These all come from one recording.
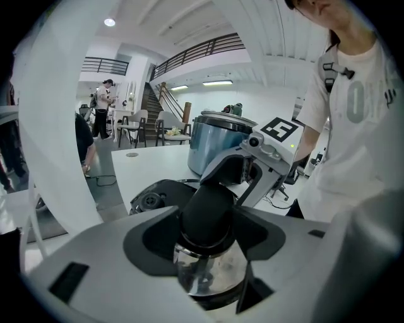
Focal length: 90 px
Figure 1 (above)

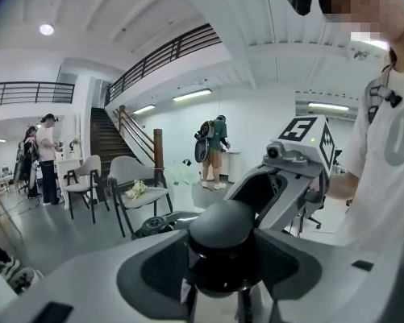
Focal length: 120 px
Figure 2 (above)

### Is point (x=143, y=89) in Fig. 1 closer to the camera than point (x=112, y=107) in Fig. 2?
yes

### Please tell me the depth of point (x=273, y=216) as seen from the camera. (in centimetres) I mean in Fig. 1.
5.5 cm

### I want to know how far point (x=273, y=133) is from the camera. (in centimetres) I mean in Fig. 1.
14.1 cm

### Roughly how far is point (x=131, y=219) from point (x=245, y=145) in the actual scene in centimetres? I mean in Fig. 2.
274.4 cm

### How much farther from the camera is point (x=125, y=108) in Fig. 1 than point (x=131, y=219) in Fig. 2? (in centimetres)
44.0 cm

